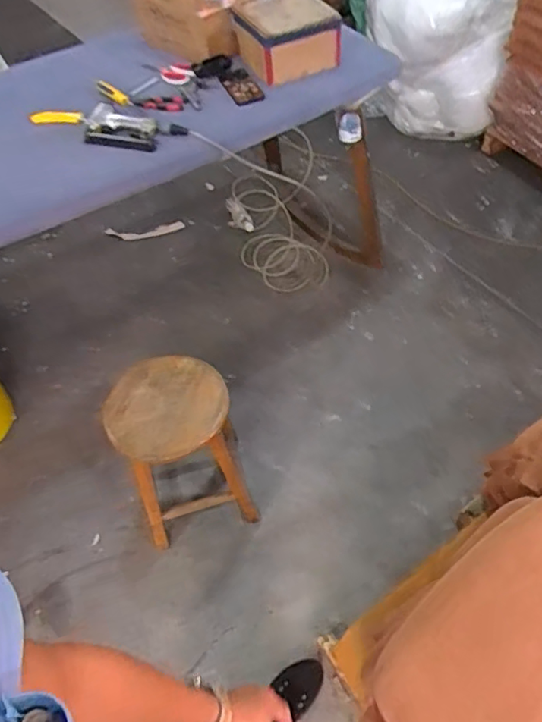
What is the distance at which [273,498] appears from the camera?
1554mm

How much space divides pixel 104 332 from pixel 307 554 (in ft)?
3.690

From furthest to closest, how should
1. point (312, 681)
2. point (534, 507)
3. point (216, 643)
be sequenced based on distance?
point (216, 643) > point (312, 681) > point (534, 507)

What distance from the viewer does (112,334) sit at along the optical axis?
206.6cm

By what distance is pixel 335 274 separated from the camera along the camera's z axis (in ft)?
6.970

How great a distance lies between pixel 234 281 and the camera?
2.136m

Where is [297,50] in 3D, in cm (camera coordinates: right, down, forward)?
(7.2, -82.9, 145.1)

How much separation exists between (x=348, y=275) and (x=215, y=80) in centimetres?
87.4

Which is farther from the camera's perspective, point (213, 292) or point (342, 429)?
point (213, 292)

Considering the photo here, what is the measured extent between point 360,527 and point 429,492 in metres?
0.208

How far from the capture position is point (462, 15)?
6.567ft

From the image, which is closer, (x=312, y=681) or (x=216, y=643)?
(x=312, y=681)

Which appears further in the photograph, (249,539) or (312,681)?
(249,539)

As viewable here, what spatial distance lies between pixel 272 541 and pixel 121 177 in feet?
3.507

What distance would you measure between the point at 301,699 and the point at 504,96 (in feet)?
7.336

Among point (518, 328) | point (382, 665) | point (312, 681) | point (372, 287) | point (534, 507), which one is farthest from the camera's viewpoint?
point (372, 287)

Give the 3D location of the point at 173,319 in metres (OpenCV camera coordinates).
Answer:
(-0.356, -0.151, 2.001)

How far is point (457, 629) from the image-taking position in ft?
2.334

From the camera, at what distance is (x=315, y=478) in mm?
1568

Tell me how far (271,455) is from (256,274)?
0.822m

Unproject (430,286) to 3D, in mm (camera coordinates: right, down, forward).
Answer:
(591, -276, 1997)

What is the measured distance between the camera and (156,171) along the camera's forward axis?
4.705 ft

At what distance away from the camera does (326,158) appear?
2.560 meters
